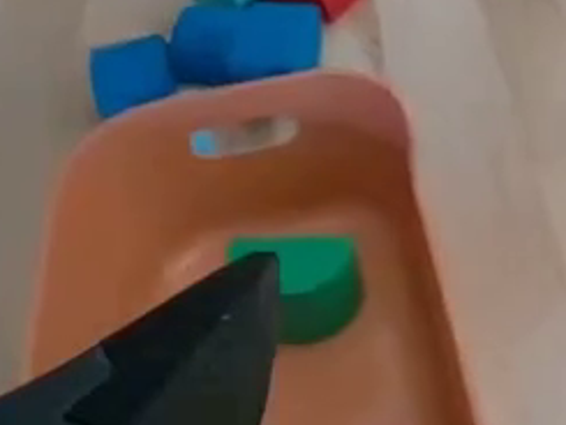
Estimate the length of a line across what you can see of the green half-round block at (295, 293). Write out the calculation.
Real size ≈ 3.2 cm
Opposite edges: (295, 236), (295, 343)
Size in pixels = 343 − 236 = 107 px
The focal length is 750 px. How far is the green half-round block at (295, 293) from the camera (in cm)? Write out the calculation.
Distance from the camera = focal length × real size ÷ size in pixels = 750 × 3.2 ÷ 107 = 22.4 cm
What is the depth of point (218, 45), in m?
0.302
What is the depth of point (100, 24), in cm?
35.3
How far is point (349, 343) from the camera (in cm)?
23.0
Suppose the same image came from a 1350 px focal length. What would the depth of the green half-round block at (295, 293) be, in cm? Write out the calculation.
Distance from the camera = focal length × real size ÷ size in pixels = 1350 × 3.2 ÷ 107 = 40.4 cm
